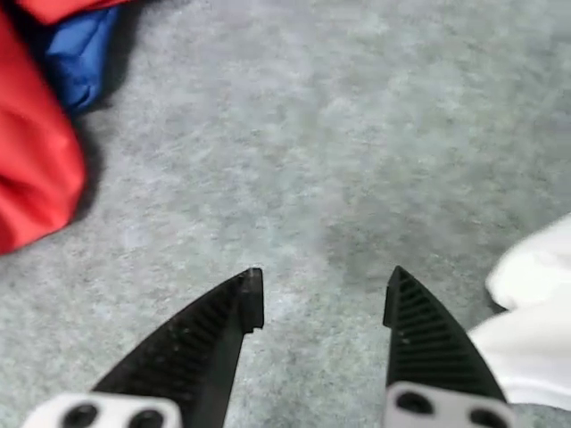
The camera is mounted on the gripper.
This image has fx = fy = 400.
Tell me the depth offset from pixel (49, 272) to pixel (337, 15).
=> -0.024 meters.
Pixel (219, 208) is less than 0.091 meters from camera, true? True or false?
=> False.
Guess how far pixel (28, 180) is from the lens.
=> 0.156 meters.
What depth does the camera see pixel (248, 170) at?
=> 0.163 meters.
